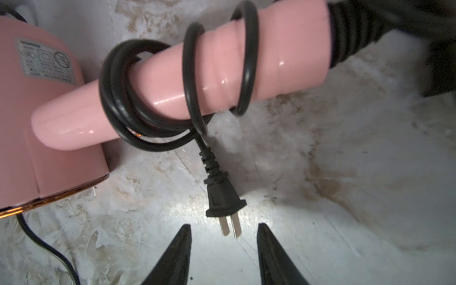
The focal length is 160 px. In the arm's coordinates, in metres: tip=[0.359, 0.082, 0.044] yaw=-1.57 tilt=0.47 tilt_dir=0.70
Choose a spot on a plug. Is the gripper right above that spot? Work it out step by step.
Plug: at (222, 194)
Spot straight below the gripper: (232, 219)
Gap right in the image ≈ -0.006 m
Gap up in the image ≈ 0.017 m
Image right, in the arm's axes = (cos(yaw), sin(yaw)) = (cos(-1.57), sin(-1.57)) = (0.001, -1.000)
Image up, in the arm's axes = (-sin(yaw), cos(yaw)) = (1.000, 0.001)
Move = gap right · image right + gap up · image up = -0.006 · (0.001, -1.000) + 0.017 · (1.000, 0.001) = (0.017, 0.006) m
Target = tip + move = (0.359, 0.082) + (0.017, 0.006) = (0.376, 0.088) m
Length of the move = √(0.017² + 0.006²) = 0.018 m
Lined up (within 0.02 m)? 0.018 < 0.02, so yes
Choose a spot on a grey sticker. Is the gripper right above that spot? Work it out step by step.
Grey sticker: at (45, 60)
Spot straight below the gripper: (232, 219)
Gap right in the image ≈ -0.128 m
Gap up in the image ≈ 0.100 m
Image right, in the arm's axes = (cos(yaw), sin(yaw)) = (cos(-1.57), sin(-1.57)) = (0.001, -1.000)
Image up, in the arm's axes = (-sin(yaw), cos(yaw)) = (1.000, 0.001)
Move = gap right · image right + gap up · image up = -0.128 · (0.001, -1.000) + 0.100 · (1.000, 0.001) = (0.100, 0.128) m
Target = tip + move = (0.359, 0.082) + (0.100, 0.128) = (0.459, 0.210) m
Length of the move = √(0.100² + 0.128²) = 0.162 m
Lined up (within 0.02 m)? 0.162 ≥ 0.02, so no
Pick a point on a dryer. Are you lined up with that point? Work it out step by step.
Dryer: at (49, 111)
Spot straight below the gripper: (232, 219)
Gap right in the image ≈ -0.104 m
Gap up in the image ≈ 0.067 m
Image right, in the arm's axes = (cos(yaw), sin(yaw)) = (cos(-1.57), sin(-1.57)) = (0.001, -1.000)
Image up, in the arm's axes = (-sin(yaw), cos(yaw)) = (1.000, 0.001)
Move = gap right · image right + gap up · image up = -0.104 · (0.001, -1.000) + 0.067 · (1.000, 0.001) = (0.067, 0.104) m
Target = tip + move = (0.359, 0.082) + (0.067, 0.104) = (0.426, 0.186) m
Length of the move = √(0.067² + 0.104²) = 0.124 m
Lined up (within 0.02 m)? 0.124 ≥ 0.02, so no
